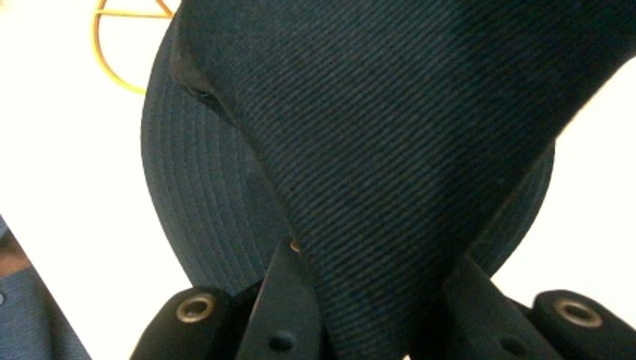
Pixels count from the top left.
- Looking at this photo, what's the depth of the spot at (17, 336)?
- Roughly 27.1 cm.
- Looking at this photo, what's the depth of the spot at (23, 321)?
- Roughly 27.3 cm.
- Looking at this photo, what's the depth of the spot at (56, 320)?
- Roughly 28.8 cm.
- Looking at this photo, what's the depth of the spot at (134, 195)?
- Roughly 28.6 cm.
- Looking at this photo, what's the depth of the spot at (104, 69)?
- Roughly 30.9 cm.
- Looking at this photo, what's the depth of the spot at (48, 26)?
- Roughly 33.5 cm.
